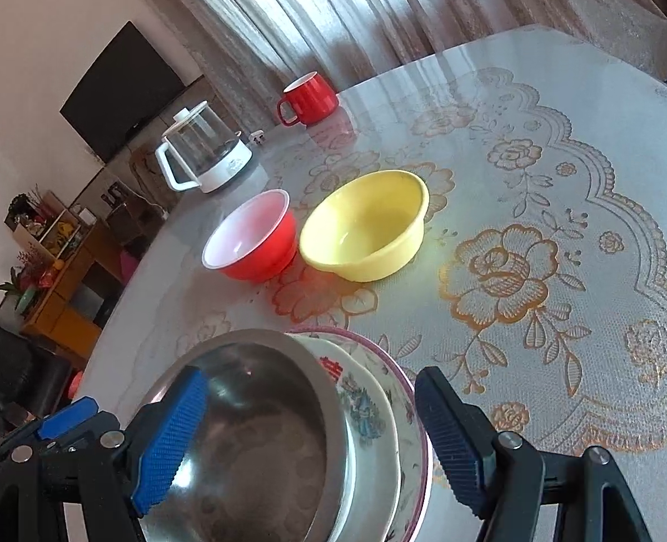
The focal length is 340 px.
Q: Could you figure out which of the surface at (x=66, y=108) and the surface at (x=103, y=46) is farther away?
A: The surface at (x=66, y=108)
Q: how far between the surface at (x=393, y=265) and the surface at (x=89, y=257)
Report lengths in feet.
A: 9.7 ft
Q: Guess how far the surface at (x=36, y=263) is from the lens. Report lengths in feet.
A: 6.9 ft
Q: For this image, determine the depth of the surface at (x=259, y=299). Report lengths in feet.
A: 1.1 ft
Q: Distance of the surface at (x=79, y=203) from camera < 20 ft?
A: Yes
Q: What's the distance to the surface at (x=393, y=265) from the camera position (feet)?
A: 0.8 ft
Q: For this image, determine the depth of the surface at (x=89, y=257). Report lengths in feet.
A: 7.7 ft
